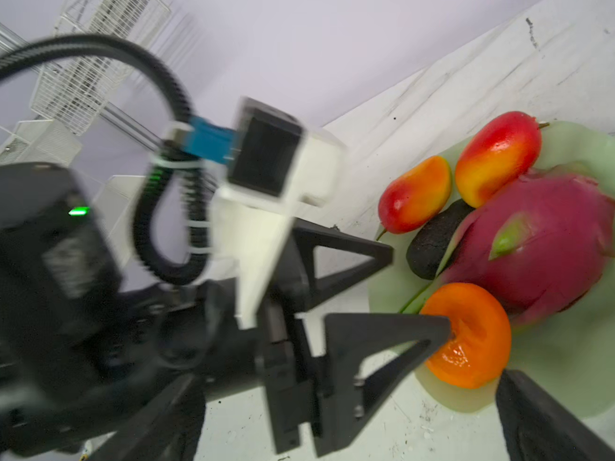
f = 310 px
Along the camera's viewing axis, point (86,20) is 62.3 cm out.
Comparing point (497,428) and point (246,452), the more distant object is point (246,452).
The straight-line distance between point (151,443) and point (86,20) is 78.0 cm.
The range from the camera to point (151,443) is 8.2 cm.
